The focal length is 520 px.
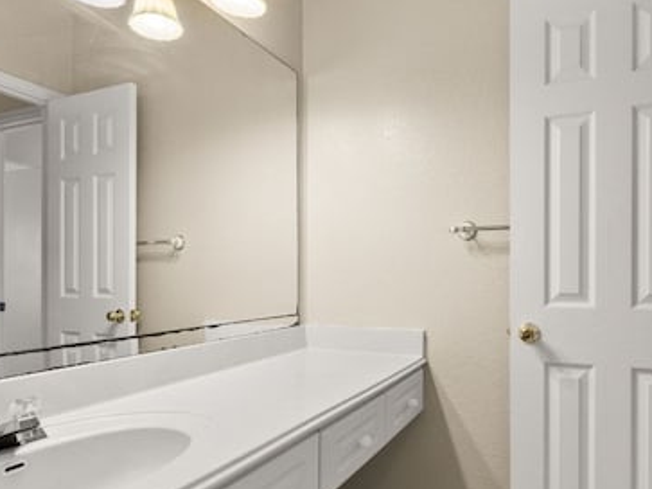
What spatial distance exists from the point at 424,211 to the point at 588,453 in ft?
3.08

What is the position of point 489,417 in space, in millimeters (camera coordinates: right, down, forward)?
(561, 593, 1690)

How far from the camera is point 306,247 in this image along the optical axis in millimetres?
2077

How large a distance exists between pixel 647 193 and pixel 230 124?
4.32ft

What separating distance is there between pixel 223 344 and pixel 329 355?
417 millimetres

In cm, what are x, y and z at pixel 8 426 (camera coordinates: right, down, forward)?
(-54, 31, 93)

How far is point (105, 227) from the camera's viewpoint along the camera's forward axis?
52.2 inches

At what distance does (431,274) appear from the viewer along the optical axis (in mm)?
1805

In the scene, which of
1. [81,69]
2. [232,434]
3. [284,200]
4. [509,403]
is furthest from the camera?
[284,200]

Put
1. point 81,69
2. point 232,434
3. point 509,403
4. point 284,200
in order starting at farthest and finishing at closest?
point 284,200, point 509,403, point 81,69, point 232,434

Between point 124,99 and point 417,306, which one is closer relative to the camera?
point 124,99

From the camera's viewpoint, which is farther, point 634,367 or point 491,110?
point 491,110

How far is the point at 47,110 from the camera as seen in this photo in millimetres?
1216

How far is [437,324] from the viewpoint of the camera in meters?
1.79

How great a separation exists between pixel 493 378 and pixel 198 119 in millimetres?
1264

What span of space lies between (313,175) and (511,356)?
1014mm

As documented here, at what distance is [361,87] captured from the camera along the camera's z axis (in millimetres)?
1990

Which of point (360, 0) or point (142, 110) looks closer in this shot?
point (142, 110)

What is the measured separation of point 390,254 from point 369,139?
439 mm

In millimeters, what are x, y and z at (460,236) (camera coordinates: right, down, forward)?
(469, -25, 1757)

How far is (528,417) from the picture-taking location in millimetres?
1525

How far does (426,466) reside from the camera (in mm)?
1791

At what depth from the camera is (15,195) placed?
116cm
